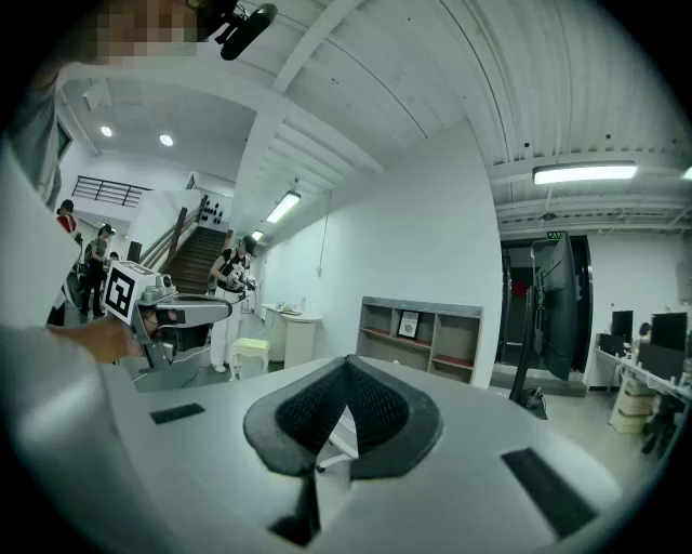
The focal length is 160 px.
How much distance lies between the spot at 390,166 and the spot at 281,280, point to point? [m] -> Approximately 2.87m.
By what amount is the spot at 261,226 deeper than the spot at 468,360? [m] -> Approximately 3.16m.
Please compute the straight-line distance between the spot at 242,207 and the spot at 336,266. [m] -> Approximately 2.27m.
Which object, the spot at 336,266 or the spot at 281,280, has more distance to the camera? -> The spot at 281,280.
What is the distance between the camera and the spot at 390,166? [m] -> Approximately 1.55m.
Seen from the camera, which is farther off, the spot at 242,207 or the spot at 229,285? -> The spot at 242,207.
